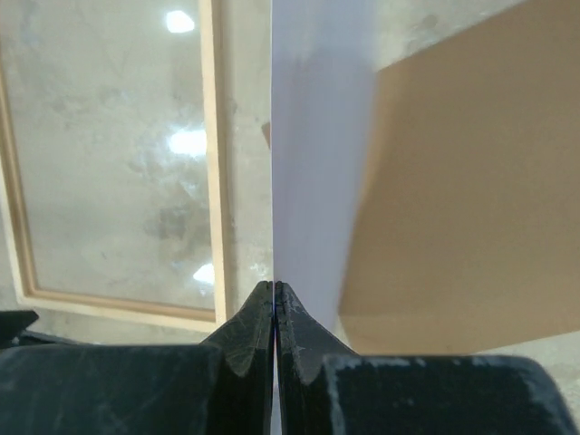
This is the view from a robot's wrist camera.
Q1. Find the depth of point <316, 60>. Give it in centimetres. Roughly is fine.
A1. Roughly 38 cm.

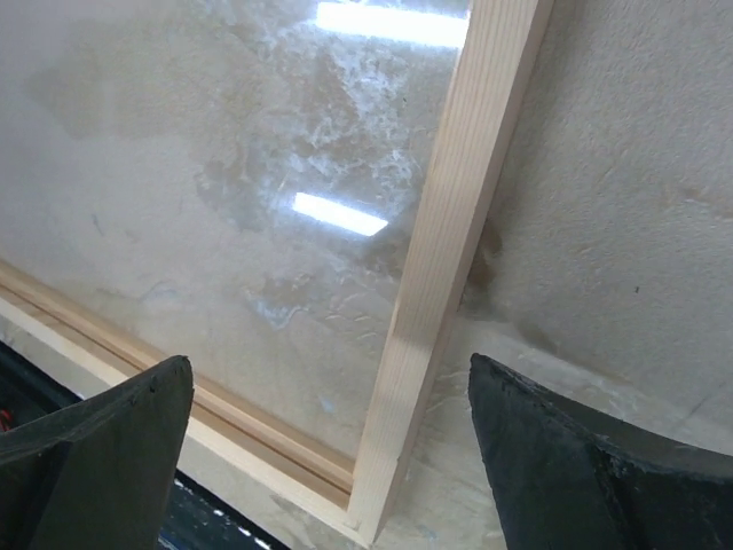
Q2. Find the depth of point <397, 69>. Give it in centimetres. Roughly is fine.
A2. Roughly 15 cm.

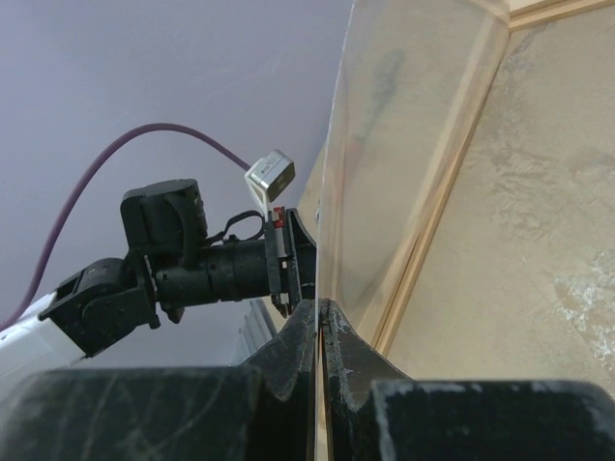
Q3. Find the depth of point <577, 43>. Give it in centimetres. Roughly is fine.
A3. Roughly 31 cm.

